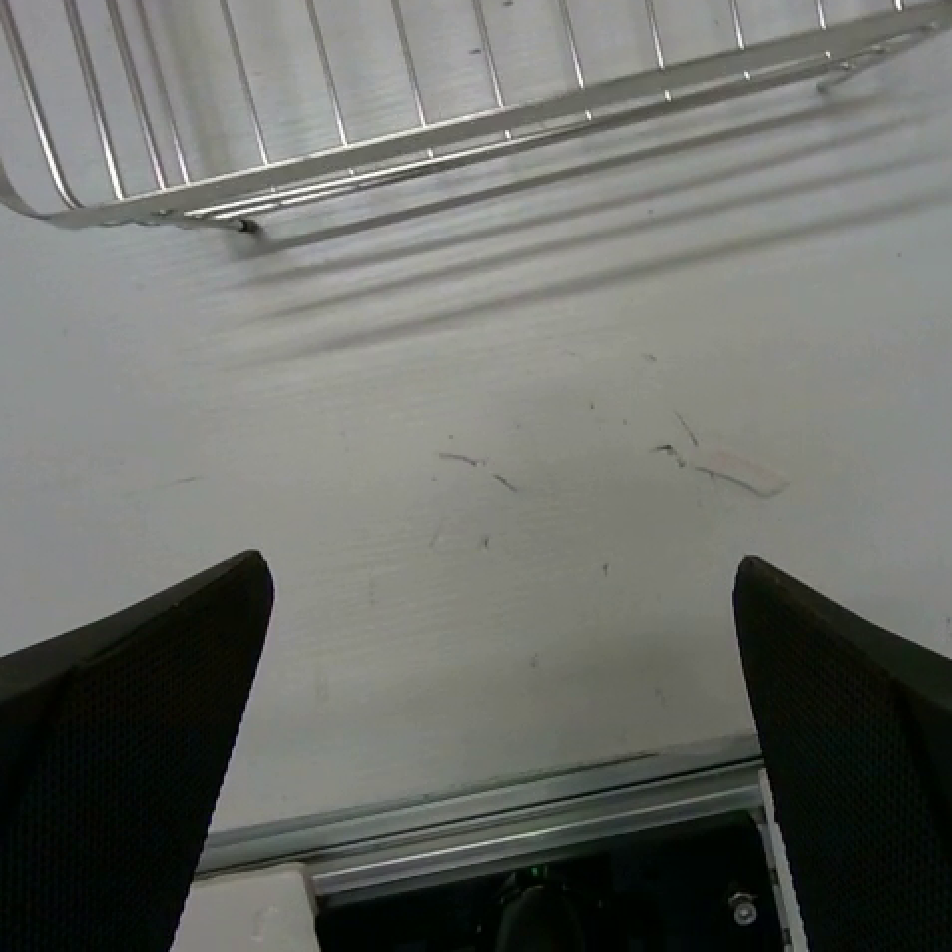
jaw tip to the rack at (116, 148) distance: 28cm
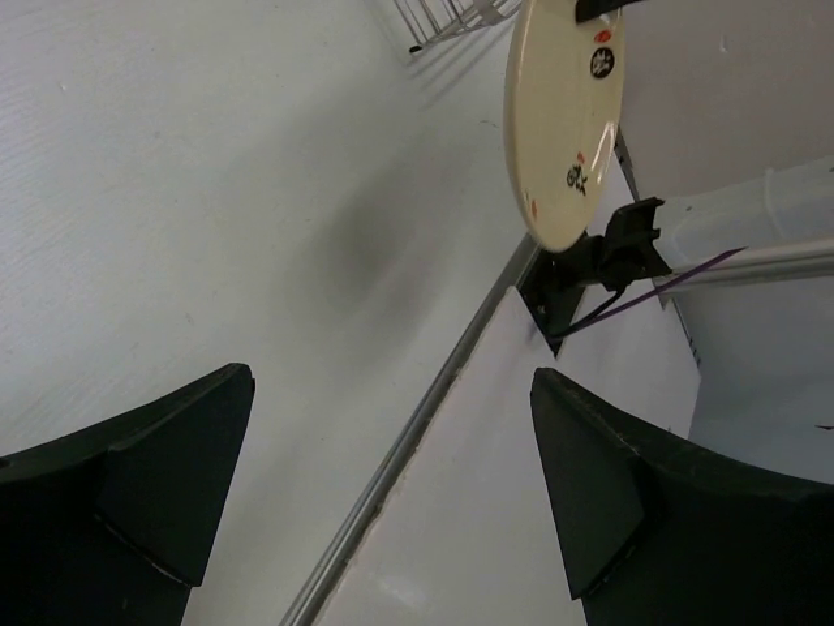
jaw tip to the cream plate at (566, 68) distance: 23cm
